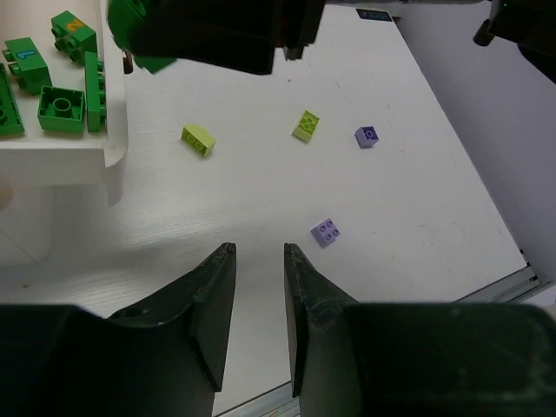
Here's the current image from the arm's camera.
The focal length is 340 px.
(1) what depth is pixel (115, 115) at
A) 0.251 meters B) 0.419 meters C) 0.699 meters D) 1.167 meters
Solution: A
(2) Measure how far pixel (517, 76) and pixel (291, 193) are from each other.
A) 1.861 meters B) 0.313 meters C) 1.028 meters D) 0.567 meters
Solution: D
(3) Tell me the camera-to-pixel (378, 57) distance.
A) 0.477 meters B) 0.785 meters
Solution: B
